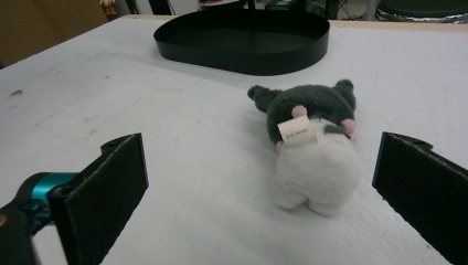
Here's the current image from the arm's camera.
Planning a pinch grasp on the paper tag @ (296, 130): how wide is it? 1.6 cm
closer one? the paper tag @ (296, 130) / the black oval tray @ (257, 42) the paper tag
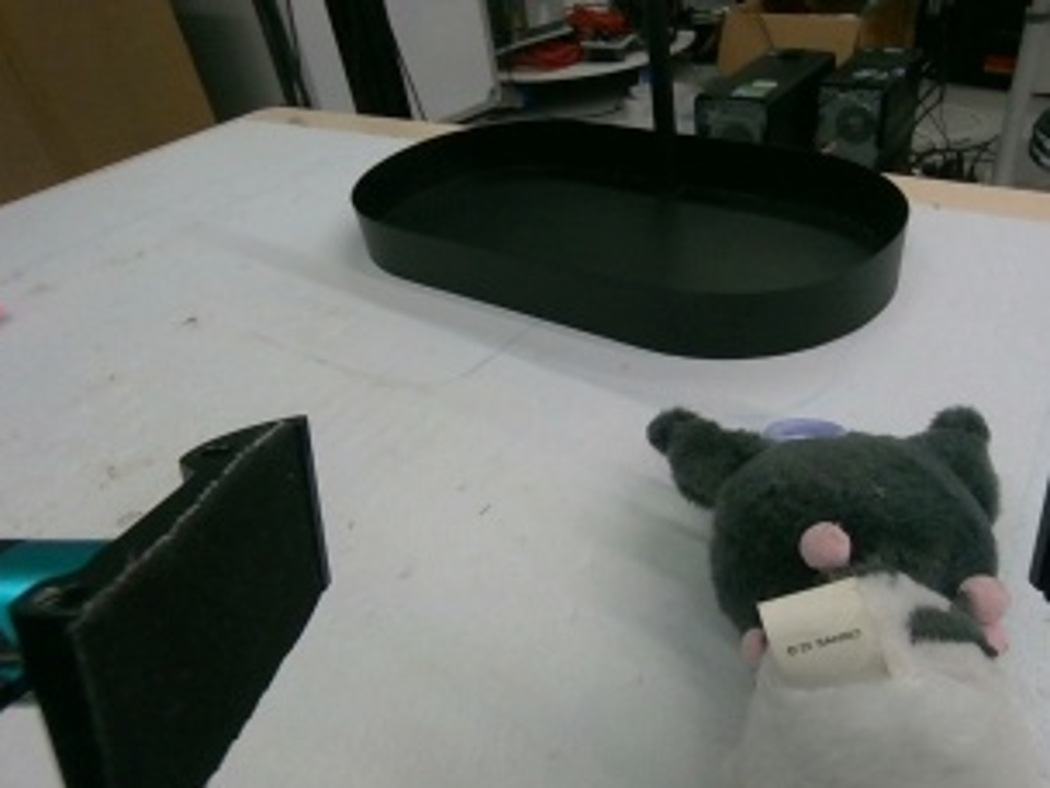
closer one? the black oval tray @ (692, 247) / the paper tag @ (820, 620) the paper tag
